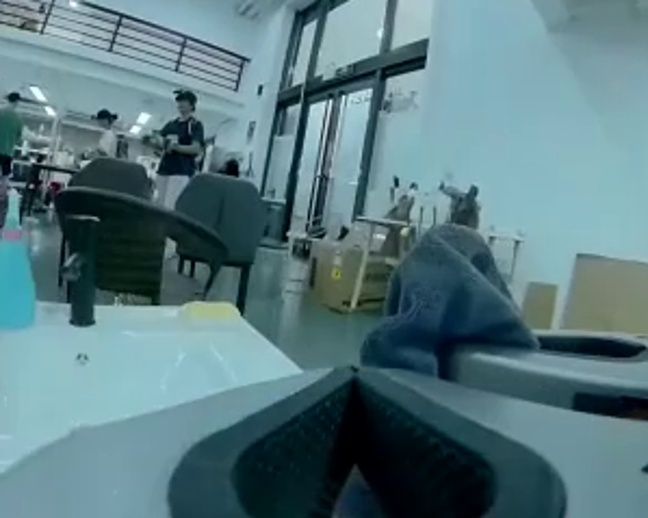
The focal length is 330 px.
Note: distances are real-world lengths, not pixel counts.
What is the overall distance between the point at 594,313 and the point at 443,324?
7.532 ft

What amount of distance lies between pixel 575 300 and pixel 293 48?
581.1 cm

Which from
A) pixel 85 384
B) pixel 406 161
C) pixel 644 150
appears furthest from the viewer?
pixel 406 161

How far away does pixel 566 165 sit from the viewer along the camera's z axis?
71.58 inches

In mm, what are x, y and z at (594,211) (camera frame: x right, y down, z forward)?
(1734, -253, 1689)

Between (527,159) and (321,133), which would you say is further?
(321,133)

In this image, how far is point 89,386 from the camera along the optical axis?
36.0 centimetres

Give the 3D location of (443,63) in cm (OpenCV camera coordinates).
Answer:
(110.7, -180.8, 258.1)

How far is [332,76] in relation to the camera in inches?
165.13

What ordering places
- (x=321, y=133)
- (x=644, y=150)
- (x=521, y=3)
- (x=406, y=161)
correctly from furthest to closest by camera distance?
1. (x=321, y=133)
2. (x=406, y=161)
3. (x=521, y=3)
4. (x=644, y=150)

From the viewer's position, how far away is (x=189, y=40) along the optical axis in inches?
198.83

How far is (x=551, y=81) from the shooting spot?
1.830 metres

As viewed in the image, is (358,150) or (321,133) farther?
(321,133)

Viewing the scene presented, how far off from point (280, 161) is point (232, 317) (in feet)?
16.278

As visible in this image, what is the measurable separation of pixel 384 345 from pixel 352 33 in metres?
5.093

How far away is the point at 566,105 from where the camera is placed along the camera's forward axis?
176.8 cm

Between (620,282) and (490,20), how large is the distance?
7.712ft

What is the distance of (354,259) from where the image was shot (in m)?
2.522

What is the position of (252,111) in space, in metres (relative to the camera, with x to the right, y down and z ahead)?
(-1.365, -2.696, 5.604)

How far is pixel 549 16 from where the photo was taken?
165.2cm

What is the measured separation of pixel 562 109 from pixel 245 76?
19.142 feet

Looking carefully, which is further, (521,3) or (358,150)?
(358,150)

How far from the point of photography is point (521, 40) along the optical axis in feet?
6.439
